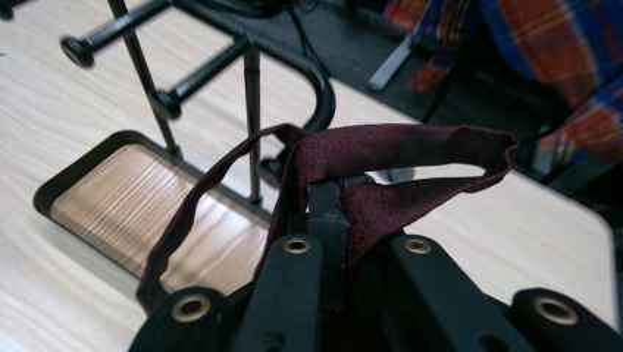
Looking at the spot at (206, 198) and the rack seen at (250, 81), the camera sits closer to the rack seen at (250, 81).
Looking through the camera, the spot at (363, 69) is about 148 centimetres away.
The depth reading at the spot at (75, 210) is 27 centimetres.
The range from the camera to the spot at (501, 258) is 32 centimetres.
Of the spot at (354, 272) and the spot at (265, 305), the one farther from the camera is the spot at (354, 272).
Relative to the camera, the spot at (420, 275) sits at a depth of 6 centimetres.
